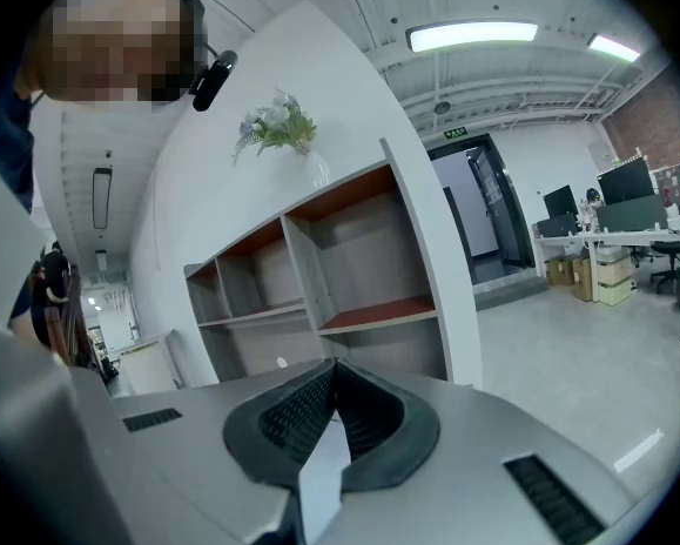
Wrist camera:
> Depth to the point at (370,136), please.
It's about 39.9 cm away.
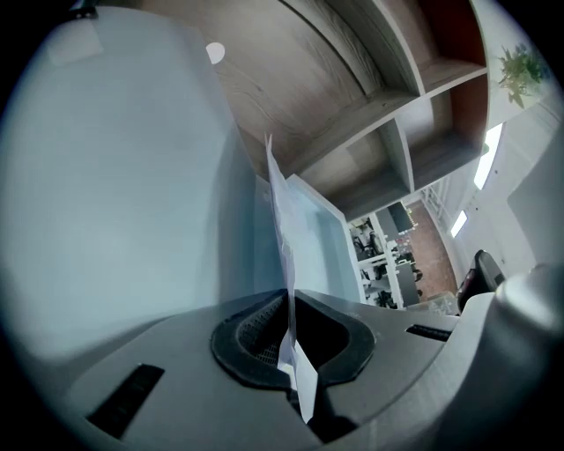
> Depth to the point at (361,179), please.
It's about 40.4 cm away.
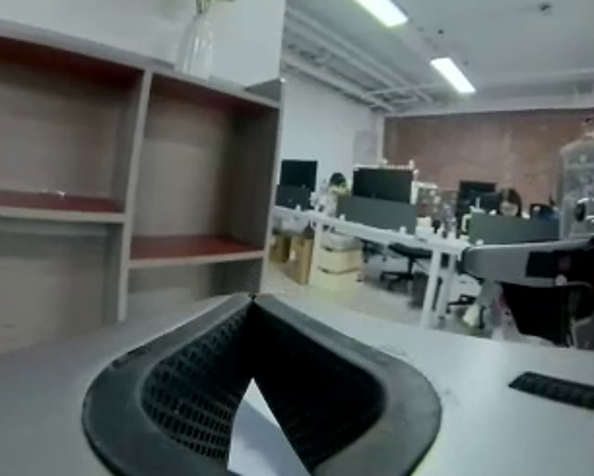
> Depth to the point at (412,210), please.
It's about 237.7 cm away.
